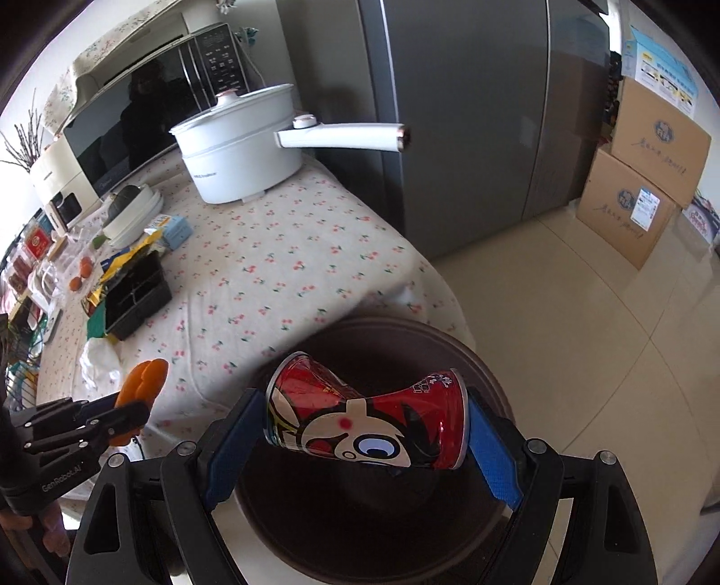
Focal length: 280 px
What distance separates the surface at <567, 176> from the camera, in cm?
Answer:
63cm
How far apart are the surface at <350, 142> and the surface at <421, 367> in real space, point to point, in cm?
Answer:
31cm
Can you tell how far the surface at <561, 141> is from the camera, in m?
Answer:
0.50m
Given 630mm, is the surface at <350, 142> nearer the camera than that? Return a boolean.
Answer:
True
